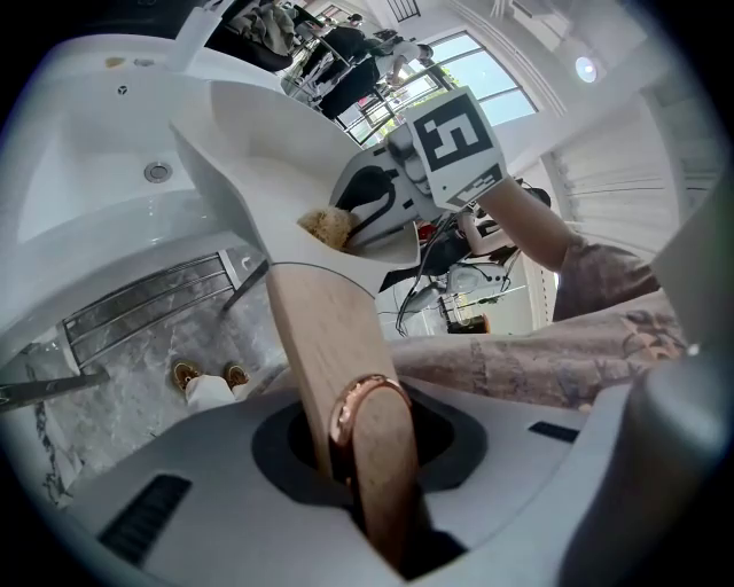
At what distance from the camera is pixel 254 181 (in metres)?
0.176

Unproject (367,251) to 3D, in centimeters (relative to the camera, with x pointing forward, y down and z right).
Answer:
(21.4, -5.1, 0.1)

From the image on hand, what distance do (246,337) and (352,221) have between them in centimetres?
91.9

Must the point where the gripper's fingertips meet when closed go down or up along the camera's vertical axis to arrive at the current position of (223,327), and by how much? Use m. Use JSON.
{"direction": "down", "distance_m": 0.120}

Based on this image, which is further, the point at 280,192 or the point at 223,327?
the point at 223,327

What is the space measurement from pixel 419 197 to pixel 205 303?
0.987m

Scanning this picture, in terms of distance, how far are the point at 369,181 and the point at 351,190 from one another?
0.025 meters

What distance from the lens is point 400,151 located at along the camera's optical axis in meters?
0.132

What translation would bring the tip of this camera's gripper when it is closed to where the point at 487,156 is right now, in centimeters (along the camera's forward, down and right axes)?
(-1.4, -15.7, 8.4)

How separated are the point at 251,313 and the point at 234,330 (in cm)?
13.6

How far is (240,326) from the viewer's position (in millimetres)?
785

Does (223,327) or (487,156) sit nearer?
(487,156)

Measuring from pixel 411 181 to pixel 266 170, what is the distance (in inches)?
7.86

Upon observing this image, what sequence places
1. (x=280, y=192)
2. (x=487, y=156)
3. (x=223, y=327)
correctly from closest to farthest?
1. (x=487, y=156)
2. (x=280, y=192)
3. (x=223, y=327)

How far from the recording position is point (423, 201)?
156 millimetres

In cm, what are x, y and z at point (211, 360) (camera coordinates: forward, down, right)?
(61.7, 31.8, -72.5)

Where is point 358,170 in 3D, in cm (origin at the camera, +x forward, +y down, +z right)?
(17.6, -14.2, -1.0)

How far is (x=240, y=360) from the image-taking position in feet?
2.400

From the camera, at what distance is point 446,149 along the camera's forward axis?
0.103 meters

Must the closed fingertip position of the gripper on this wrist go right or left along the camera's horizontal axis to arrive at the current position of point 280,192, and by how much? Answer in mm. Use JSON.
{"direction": "left", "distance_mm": 129}

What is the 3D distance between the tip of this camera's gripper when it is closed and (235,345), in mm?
945

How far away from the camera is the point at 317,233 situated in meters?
0.177

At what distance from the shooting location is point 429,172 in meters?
0.117

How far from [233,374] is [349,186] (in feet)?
3.072

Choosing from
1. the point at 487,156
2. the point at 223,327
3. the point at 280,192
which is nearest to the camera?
the point at 487,156

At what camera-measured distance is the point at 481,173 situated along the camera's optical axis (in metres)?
0.103
